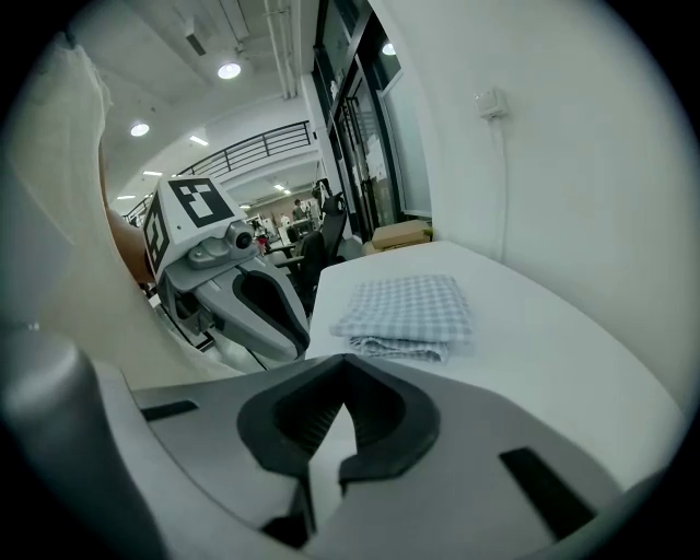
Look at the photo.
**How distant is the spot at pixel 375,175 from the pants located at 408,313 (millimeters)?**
That's roughly 2100mm.

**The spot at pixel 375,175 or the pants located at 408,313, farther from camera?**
The spot at pixel 375,175 is more distant.

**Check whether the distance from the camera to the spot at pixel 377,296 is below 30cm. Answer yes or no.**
no

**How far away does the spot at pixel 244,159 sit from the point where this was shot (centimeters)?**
Approximately 356.6cm.

